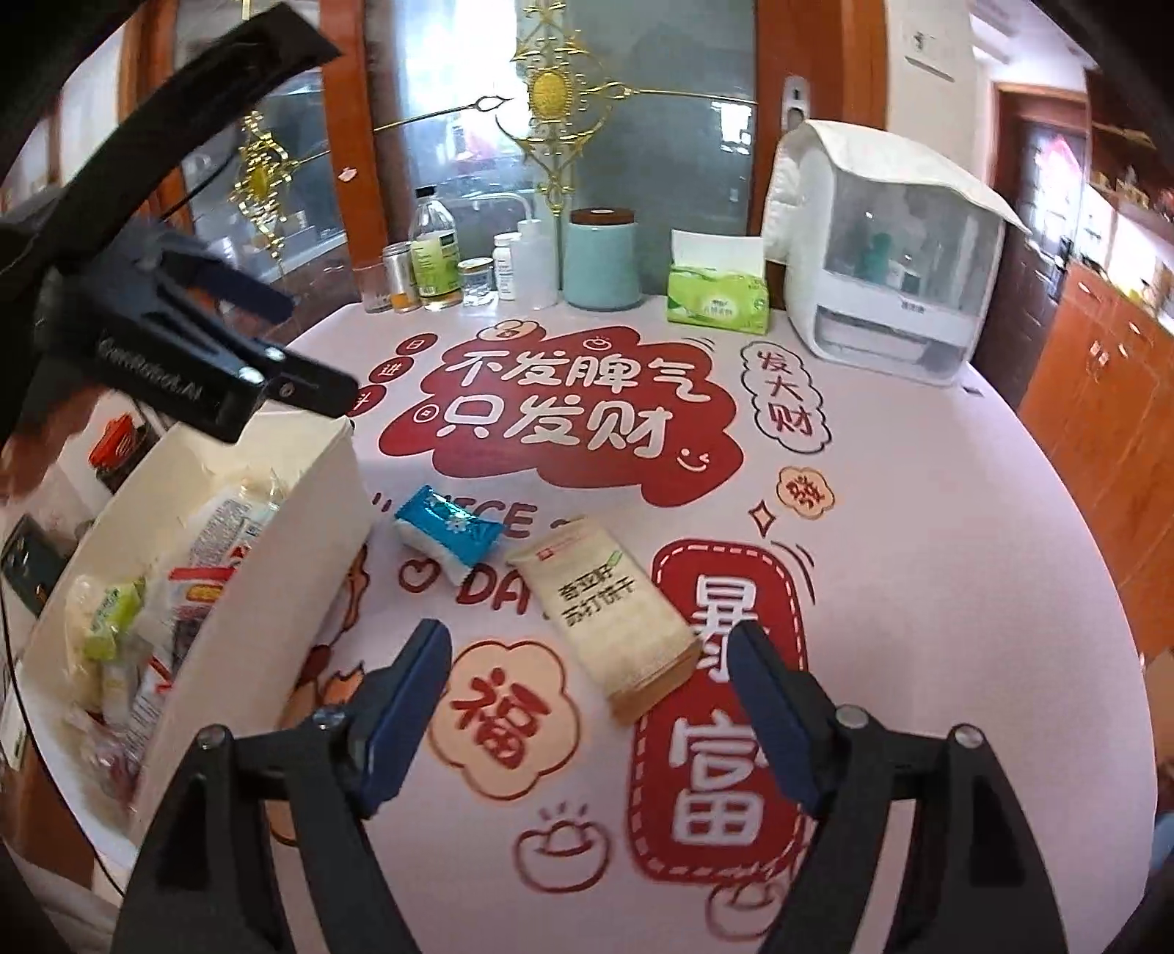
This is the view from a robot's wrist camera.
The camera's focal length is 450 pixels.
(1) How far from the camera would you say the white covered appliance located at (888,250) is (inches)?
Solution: Looks like 14.1 in.
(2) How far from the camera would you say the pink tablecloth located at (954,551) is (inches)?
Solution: Looks like 10.5 in.
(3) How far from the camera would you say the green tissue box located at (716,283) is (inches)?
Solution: Looks like 19.3 in.
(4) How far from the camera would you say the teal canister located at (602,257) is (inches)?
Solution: Looks like 20.3 in.
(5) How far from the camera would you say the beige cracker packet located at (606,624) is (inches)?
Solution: Looks like 9.3 in.
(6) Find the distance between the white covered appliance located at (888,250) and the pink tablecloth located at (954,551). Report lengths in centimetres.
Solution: 33.8 cm
